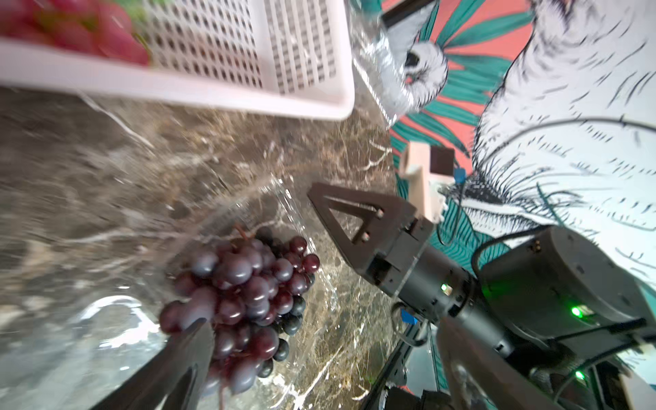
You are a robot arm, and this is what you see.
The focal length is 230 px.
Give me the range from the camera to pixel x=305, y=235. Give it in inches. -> around 13.0 in
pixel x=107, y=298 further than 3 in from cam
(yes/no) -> yes
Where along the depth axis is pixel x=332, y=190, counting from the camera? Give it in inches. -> around 7.8 in
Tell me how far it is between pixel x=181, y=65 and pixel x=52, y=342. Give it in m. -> around 0.221 m
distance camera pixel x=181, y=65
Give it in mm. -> around 218 mm
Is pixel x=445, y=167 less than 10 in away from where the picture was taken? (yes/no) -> yes
